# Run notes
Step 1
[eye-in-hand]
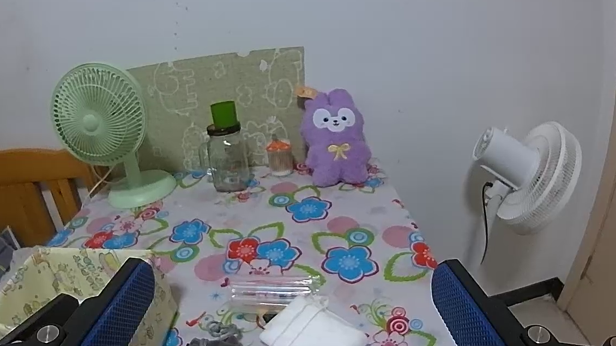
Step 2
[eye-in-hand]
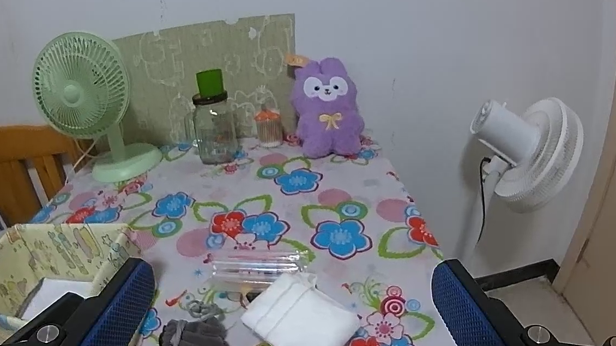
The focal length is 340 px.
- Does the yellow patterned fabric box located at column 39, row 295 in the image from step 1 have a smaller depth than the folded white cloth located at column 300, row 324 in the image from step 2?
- Nope.
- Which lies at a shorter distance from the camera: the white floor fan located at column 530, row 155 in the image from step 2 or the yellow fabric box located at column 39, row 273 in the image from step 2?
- The yellow fabric box.
